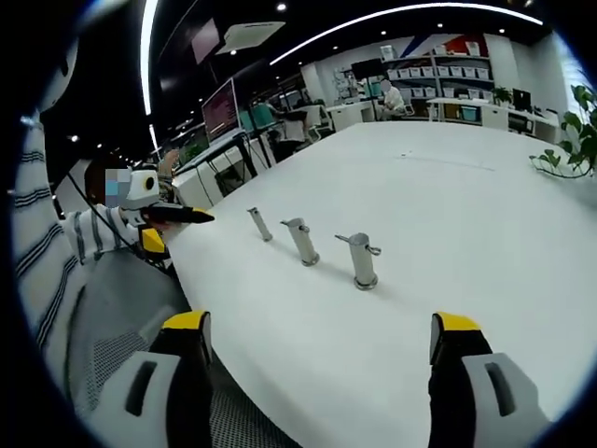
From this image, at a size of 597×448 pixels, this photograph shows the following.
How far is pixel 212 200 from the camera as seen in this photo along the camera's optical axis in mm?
1977

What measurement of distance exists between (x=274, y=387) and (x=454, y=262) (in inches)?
9.28

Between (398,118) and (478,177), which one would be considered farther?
(398,118)

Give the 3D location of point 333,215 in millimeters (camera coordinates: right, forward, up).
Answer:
(40, 342, 24)

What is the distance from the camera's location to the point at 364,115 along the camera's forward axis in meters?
3.326

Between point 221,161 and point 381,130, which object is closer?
point 381,130

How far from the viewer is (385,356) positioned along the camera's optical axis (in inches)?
5.48

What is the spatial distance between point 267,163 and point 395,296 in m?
2.015

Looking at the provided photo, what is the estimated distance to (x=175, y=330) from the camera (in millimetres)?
65

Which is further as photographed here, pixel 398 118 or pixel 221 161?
pixel 398 118

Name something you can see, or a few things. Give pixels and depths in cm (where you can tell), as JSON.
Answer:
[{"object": "striped sleeve", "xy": [84, 233]}, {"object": "pins", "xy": [303, 239], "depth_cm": 23.9}]

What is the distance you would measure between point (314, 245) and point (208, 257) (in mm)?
224

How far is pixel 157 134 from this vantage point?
385.5 cm

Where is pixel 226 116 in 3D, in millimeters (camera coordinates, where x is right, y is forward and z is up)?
(-357, 685, 476)

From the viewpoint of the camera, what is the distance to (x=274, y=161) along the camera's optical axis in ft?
7.580

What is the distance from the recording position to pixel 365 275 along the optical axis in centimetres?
19.8

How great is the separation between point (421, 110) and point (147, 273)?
17.656ft

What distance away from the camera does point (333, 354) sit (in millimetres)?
157
